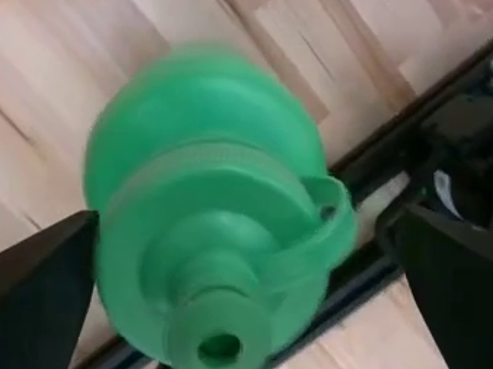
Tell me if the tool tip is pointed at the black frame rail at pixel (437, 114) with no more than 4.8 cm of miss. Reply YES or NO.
NO

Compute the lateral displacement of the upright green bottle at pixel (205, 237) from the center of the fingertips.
left by 1.3 cm

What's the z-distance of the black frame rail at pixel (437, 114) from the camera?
22.8 cm

